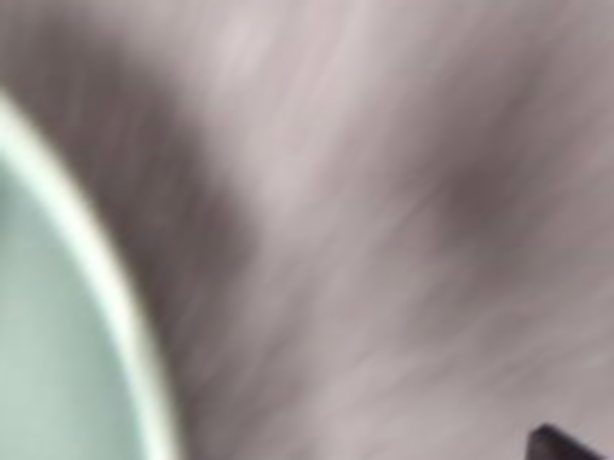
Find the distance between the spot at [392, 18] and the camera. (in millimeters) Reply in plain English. Depth: 160 mm.
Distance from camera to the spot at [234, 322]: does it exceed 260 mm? no
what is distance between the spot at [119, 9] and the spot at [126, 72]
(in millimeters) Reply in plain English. Somewhere around 11 mm.
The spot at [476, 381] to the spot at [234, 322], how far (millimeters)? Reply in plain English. The distance is about 42 mm.
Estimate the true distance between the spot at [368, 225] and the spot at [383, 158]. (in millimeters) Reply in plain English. Best guess: 11 mm.
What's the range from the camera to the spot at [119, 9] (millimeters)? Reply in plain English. The spot at [119, 9] sits about 175 mm away.
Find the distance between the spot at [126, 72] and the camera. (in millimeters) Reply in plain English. I'd estimate 175 mm.
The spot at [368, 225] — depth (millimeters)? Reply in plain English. I'd say 161 mm.
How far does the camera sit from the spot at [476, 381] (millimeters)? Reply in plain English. 157 mm or so.
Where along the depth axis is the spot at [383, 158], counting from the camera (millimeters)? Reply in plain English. 160 mm from the camera.
